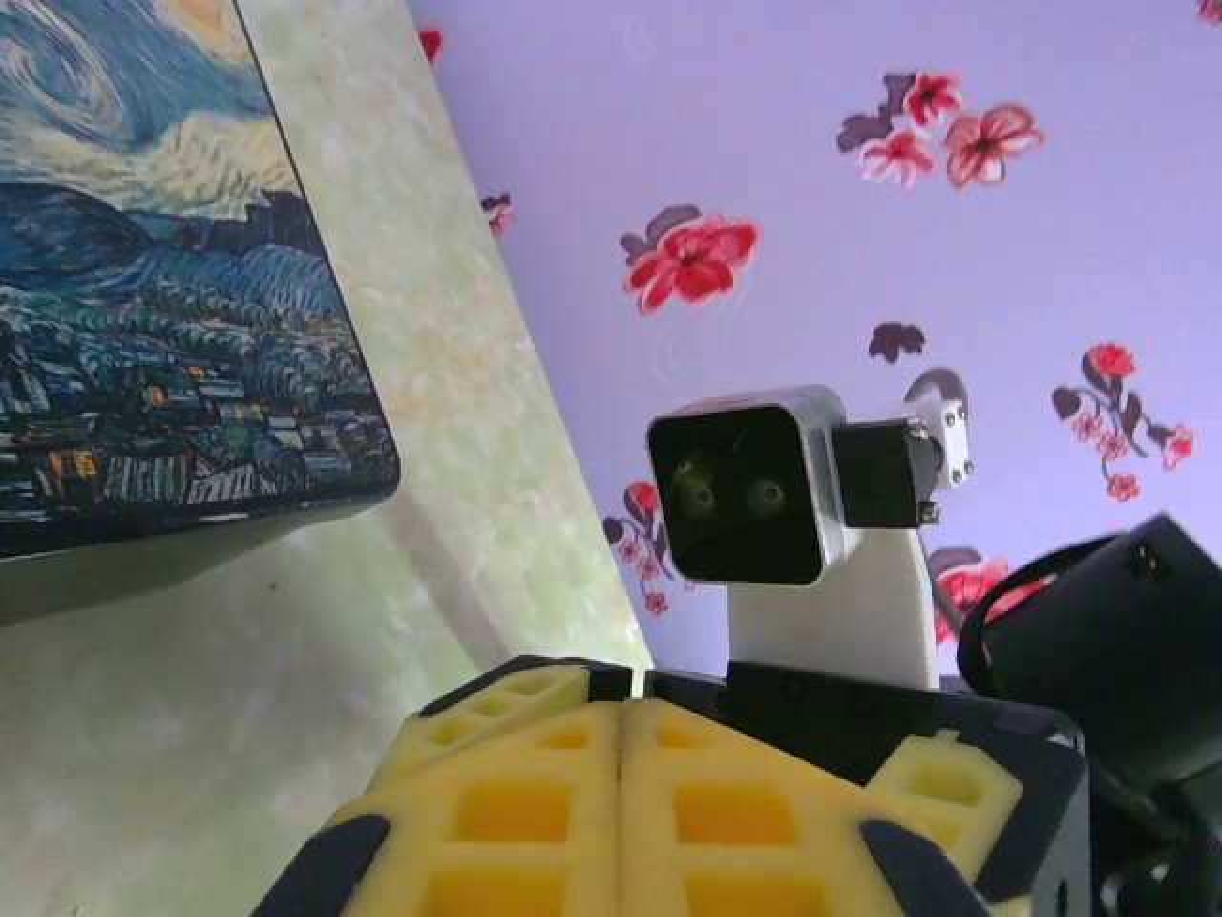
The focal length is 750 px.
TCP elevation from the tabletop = 168 mm
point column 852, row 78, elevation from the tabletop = 304 mm
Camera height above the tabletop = 207 mm
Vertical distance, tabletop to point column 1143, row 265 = 435 mm
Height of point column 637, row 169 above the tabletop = 120 mm
